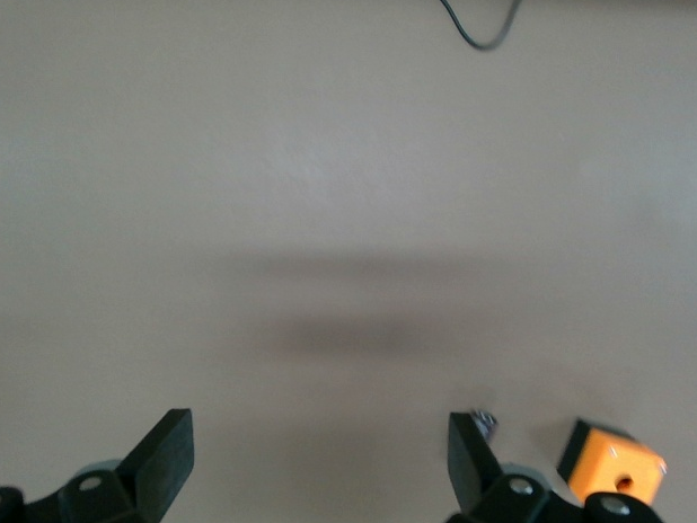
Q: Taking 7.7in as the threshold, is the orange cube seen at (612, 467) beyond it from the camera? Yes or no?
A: Yes.
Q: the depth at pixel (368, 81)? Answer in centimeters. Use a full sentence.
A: Pixel (368, 81) sits 47.2cm from the camera.
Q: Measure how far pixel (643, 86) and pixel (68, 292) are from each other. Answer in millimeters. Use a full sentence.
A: The real-world distance between pixel (643, 86) and pixel (68, 292) is approximately 688mm.
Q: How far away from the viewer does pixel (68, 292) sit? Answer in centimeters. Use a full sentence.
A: Pixel (68, 292) appears at a camera distance of 49.7cm.
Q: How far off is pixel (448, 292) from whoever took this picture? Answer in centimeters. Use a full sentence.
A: The distance between the lens and pixel (448, 292) is 50.5cm.
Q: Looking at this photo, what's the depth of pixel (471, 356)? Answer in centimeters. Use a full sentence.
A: Seen from the camera, pixel (471, 356) lies at a depth of 51.7cm.
